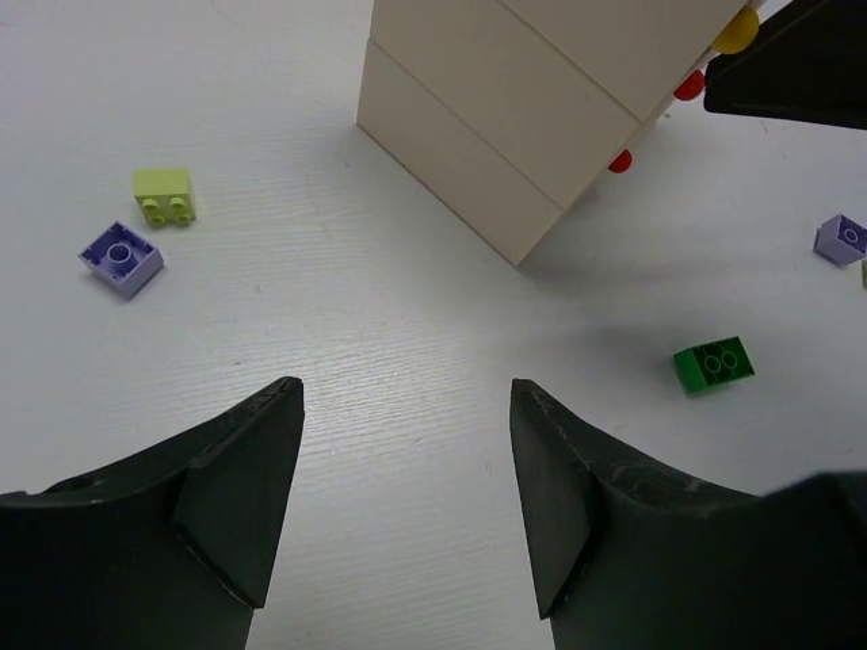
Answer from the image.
Relative to the pale purple brick at pixel (841, 240), the yellow knob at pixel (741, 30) in camera depth is closer.
The way the yellow knob must go, vertically in the frame, to land at the yellow-green brick at pixel (164, 190) is down.
direction to move the yellow-green brick at pixel (164, 190) to reach the pale purple brick at pixel (841, 240), left or right: right
the on-screen vertical direction for getting the pale purple brick at pixel (841, 240) to the yellow knob is up
direction to move the yellow knob to reach the yellow-green brick at pixel (164, 190), left or right: left
Pushing the yellow-green brick at pixel (164, 190) to the yellow knob moves it, in depth from the camera, closer
